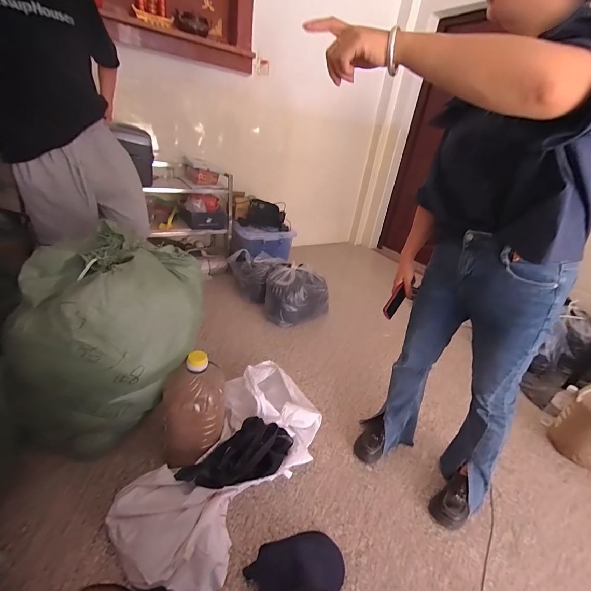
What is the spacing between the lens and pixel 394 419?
1.102 metres

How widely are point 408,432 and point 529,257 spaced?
0.848m

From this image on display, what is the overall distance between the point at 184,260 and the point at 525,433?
1.565 metres

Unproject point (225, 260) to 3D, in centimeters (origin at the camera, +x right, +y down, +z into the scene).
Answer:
(-49.8, -24.8, 209.5)

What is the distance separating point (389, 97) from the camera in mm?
2377

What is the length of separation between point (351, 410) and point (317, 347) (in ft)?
1.370

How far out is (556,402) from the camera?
4.245 feet

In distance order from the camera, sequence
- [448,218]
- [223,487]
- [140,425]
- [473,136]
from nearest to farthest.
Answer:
1. [473,136]
2. [448,218]
3. [223,487]
4. [140,425]

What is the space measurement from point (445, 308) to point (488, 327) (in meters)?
0.121

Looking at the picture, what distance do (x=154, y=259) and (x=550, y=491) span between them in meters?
1.580

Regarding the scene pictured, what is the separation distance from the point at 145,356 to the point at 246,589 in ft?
2.144

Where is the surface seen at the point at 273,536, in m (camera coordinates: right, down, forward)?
(-0.065, 0.709, 0.870)

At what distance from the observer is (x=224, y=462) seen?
89.4 centimetres

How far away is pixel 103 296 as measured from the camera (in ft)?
2.316

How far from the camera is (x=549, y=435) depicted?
1.279m

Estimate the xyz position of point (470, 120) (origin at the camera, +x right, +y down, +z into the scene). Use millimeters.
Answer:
(355, -356, 600)

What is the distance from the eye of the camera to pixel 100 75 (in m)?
1.079

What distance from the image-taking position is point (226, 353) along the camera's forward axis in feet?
4.831

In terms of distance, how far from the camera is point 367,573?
2.687 feet

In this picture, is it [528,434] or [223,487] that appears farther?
[528,434]

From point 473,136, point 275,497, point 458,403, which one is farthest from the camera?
point 458,403

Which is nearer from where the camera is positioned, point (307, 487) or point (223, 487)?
point (223, 487)
